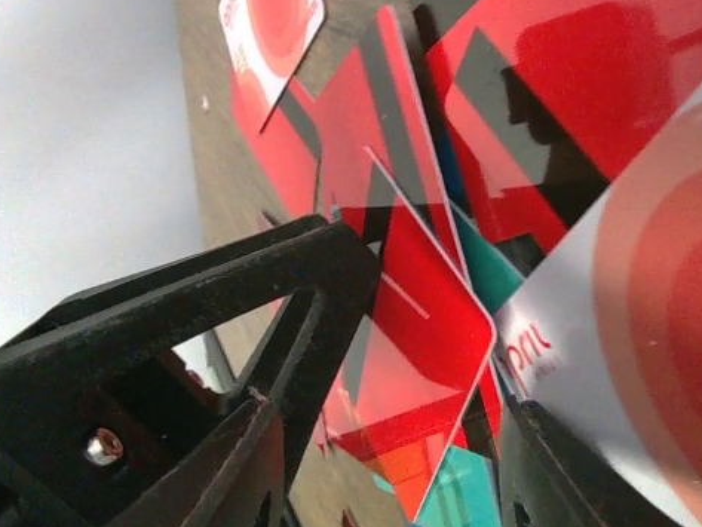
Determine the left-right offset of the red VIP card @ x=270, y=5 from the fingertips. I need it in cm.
Close to 3.7 cm to the left.

